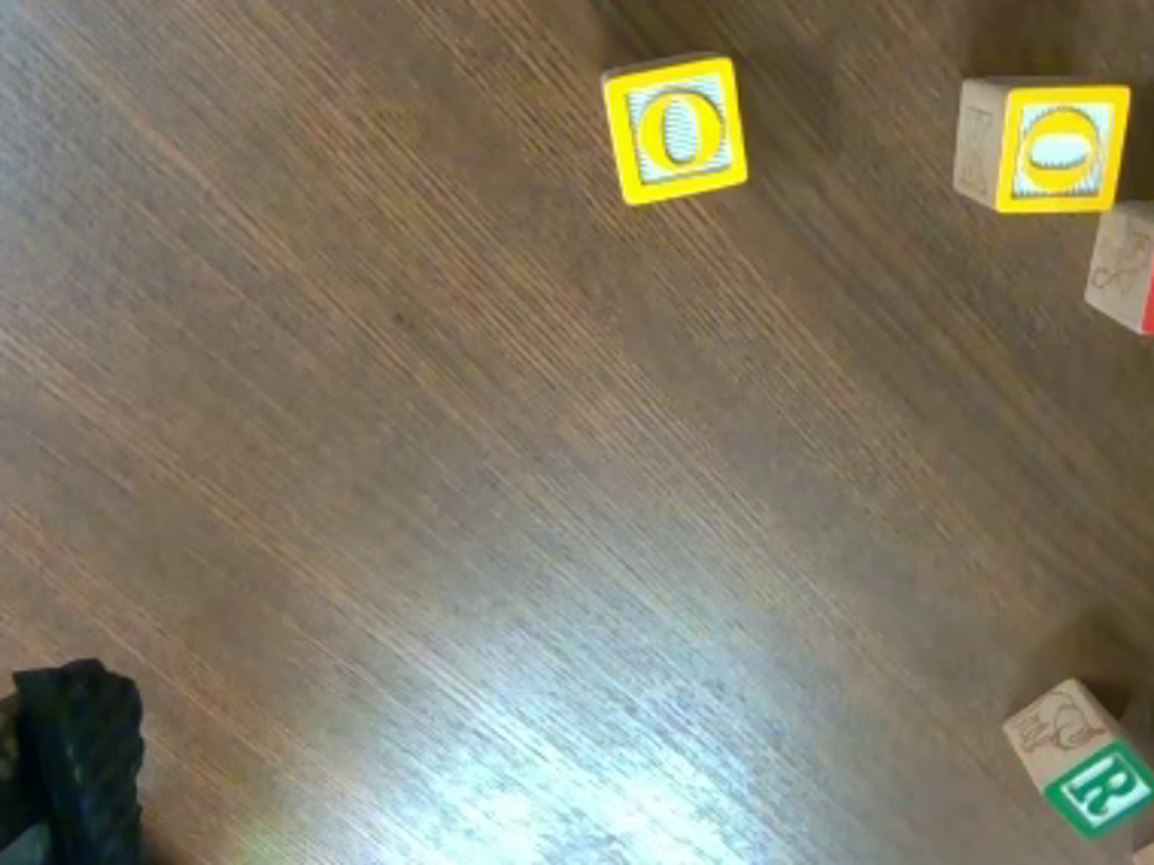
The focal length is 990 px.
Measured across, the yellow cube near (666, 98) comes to 3.0 centimetres.
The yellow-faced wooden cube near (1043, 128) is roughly 4.0 centimetres across.
